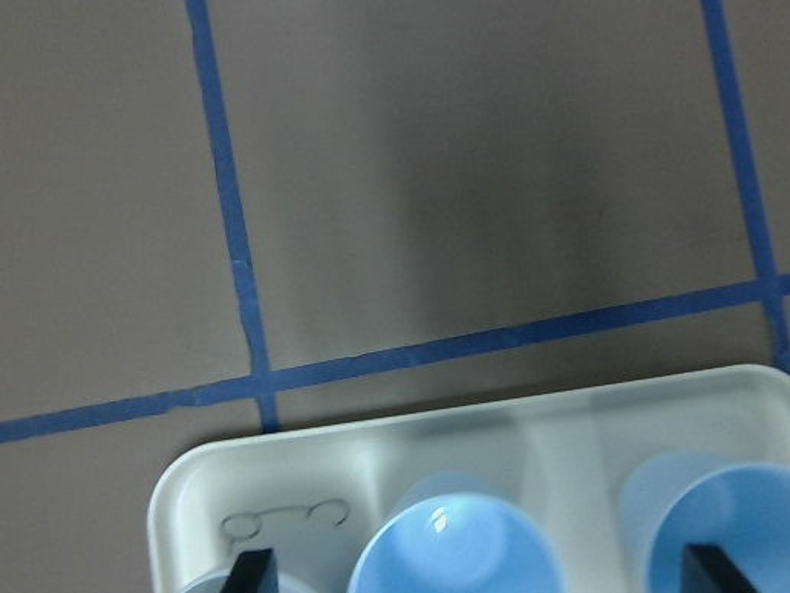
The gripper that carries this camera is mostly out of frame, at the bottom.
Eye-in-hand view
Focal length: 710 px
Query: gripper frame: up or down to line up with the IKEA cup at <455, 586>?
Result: down
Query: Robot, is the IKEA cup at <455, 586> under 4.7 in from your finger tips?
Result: no
